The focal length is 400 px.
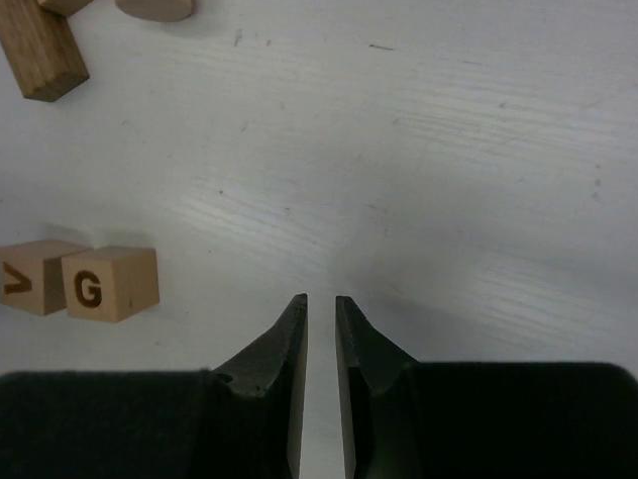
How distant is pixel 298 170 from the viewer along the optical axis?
172 mm

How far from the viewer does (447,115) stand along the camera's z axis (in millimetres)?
151

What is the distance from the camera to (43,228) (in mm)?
222

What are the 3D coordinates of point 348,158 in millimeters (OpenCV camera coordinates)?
(12, -33, 165)

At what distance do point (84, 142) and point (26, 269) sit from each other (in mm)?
68

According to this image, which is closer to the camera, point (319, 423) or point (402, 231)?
point (402, 231)

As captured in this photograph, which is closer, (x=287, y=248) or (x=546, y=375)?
(x=546, y=375)

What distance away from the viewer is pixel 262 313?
0.188m

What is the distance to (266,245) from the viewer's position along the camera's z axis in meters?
0.182

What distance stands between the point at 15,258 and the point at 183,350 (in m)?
0.089

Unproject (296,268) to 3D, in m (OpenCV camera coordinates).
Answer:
(-0.010, 0.013, 0.179)

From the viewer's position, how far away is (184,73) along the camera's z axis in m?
0.181

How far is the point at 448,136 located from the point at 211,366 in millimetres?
155

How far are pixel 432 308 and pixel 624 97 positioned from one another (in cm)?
10.1

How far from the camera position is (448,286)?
16.1 cm

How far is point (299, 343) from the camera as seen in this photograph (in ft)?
0.326

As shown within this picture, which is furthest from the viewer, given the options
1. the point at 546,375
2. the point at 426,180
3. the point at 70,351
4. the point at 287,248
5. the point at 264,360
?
the point at 70,351

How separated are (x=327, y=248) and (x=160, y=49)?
0.119 m

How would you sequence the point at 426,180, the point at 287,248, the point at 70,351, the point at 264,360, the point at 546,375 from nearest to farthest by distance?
the point at 546,375
the point at 264,360
the point at 426,180
the point at 287,248
the point at 70,351

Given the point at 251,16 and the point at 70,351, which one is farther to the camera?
the point at 70,351

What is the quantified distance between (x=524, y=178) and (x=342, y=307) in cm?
8.5

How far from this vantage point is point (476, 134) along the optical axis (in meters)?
0.149

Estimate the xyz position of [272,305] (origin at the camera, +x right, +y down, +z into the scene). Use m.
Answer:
(-0.022, 0.031, 0.186)
